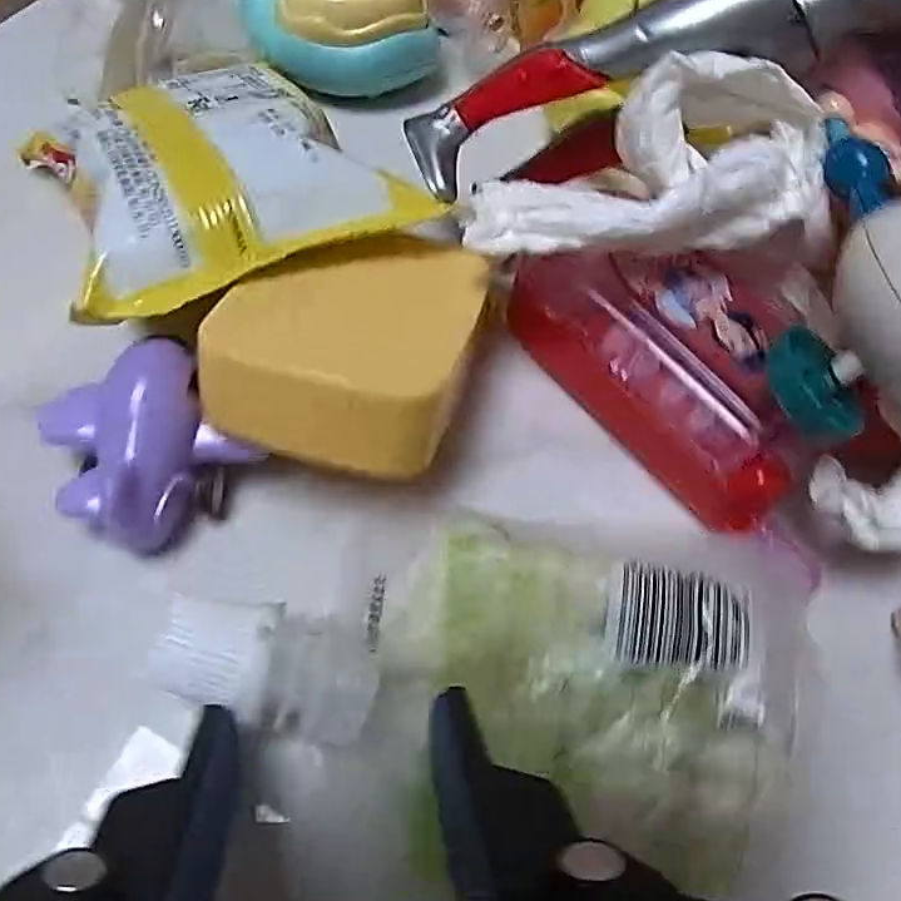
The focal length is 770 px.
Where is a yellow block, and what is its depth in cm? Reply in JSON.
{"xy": [342, 372], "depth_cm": 12.6}
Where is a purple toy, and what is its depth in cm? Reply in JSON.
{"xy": [143, 442], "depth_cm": 13.5}
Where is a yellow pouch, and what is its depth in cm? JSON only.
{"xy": [202, 196], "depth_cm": 13.7}
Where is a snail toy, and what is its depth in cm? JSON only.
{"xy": [342, 8], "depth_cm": 17.7}
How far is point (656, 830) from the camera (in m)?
0.113
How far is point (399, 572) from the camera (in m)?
0.149
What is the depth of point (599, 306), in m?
0.143
